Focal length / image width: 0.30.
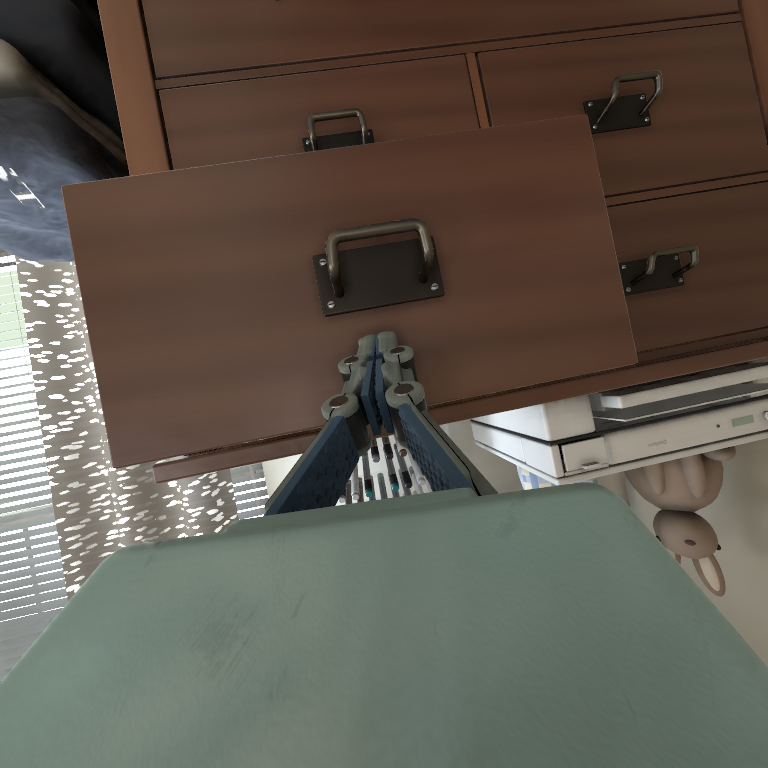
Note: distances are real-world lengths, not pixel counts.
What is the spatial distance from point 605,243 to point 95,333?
0.368 metres

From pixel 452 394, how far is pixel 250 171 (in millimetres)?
212

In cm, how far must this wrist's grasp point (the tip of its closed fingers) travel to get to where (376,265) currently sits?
7.3

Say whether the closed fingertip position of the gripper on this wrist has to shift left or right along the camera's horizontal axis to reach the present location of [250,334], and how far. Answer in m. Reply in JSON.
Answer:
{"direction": "left", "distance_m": 0.090}

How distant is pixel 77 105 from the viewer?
0.436 meters

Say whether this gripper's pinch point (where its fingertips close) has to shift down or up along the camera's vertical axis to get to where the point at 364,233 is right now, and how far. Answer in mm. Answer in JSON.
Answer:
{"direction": "up", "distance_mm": 75}

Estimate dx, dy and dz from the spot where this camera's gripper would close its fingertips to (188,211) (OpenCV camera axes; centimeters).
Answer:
(-13.2, -10.5, 1.7)

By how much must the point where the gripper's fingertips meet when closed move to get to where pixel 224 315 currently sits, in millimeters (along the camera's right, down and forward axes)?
(-108, -33, 17)

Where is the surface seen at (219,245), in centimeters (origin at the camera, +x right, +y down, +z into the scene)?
(-11.4, -9.6, 18.7)

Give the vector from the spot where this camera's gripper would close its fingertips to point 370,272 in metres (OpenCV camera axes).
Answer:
(-0.007, -0.064, 0.021)

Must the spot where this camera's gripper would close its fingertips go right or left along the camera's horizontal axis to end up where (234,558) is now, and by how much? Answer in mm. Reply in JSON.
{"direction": "left", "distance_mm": 23}

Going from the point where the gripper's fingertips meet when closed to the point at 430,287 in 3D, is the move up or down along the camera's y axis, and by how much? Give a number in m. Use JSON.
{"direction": "up", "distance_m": 0.055}

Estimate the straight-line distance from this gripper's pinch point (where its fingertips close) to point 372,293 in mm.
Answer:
54

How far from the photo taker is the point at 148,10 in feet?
1.066

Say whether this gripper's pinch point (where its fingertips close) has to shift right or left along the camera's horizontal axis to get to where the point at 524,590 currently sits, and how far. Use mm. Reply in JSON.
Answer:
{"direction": "right", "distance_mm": 19}

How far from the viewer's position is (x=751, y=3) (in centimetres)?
37.3

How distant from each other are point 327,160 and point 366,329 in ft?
0.407

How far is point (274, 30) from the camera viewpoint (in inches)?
13.14

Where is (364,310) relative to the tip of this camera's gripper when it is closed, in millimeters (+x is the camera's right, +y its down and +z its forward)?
(-12, -38, 23)

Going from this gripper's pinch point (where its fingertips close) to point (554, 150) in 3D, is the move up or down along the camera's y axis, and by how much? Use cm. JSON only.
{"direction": "up", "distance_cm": 16.2}
